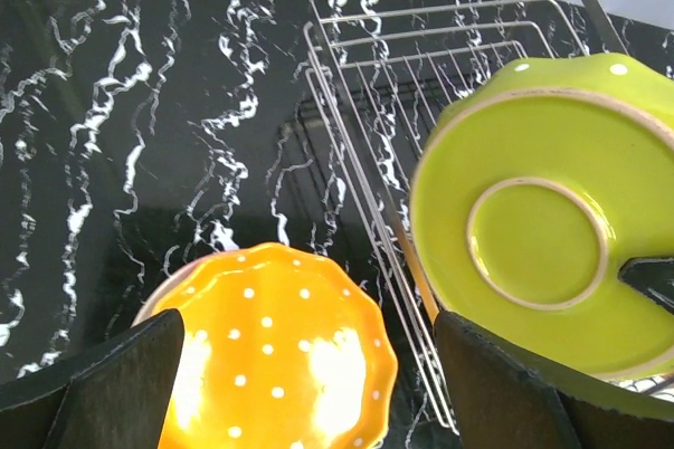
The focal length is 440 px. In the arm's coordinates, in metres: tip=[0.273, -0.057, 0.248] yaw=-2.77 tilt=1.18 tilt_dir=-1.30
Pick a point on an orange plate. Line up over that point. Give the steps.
Orange plate: at (277, 411)
Where the gripper would land: (253, 366)
Offset right in the image ≈ 0.020 m
Offset up in the image ≈ -0.034 m
Image right, in the arm's axes = (cos(yaw), sin(yaw)) = (cos(-2.77), sin(-2.77)) = (-0.932, -0.363)
Image up, in the arm's axes = (-sin(yaw), cos(yaw)) = (0.363, -0.932)
Move = offset right × image right + offset up × image up = 0.020 × (-0.932, -0.363) + (-0.034) × (0.363, -0.932) = (-0.031, 0.024) m
New position = tip + move = (0.273, -0.057) + (-0.031, 0.024) = (0.242, -0.033) m
Length of the move = √((-0.031)² + 0.024²) = 0.039 m
Lined up before moving (within 0.02 m)? 0.039 ≥ 0.02, so no
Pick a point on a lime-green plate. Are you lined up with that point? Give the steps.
Lime-green plate: at (543, 185)
Where the gripper would land: (253, 366)
Offset right in the image ≈ 0.131 m
Offset up in the image ≈ 0.083 m
Image right, in the arm's axes = (cos(yaw), sin(yaw)) = (cos(-2.77), sin(-2.77)) = (-0.932, -0.363)
Image up, in the arm's axes = (-sin(yaw), cos(yaw)) = (0.363, -0.932)
Move = offset right × image right + offset up × image up = 0.131 × (-0.932, -0.363) + 0.083 × (0.363, -0.932) = (-0.092, -0.125) m
New position = tip + move = (0.273, -0.057) + (-0.092, -0.125) = (0.181, -0.182) m
Length of the move = √((-0.092)² + (-0.125)²) = 0.155 m
Lined up (within 0.02 m)? 0.155 ≥ 0.02, so no
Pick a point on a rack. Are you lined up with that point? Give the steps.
Rack: at (387, 70)
Where the gripper would land: (253, 366)
Offset right in the image ≈ 0.136 m
Offset up in the image ≈ 0.335 m
Image right, in the arm's axes = (cos(yaw), sin(yaw)) = (cos(-2.77), sin(-2.77)) = (-0.932, -0.363)
Image up, in the arm's axes = (-sin(yaw), cos(yaw)) = (0.363, -0.932)
Move = offset right × image right + offset up × image up = 0.136 × (-0.932, -0.363) + 0.335 × (0.363, -0.932) = (-0.005, -0.362) m
New position = tip + move = (0.273, -0.057) + (-0.005, -0.362) = (0.268, -0.419) m
Length of the move = √((-0.005)² + (-0.362)²) = 0.362 m
Lined up (within 0.02 m)? 0.362 ≥ 0.02, so no
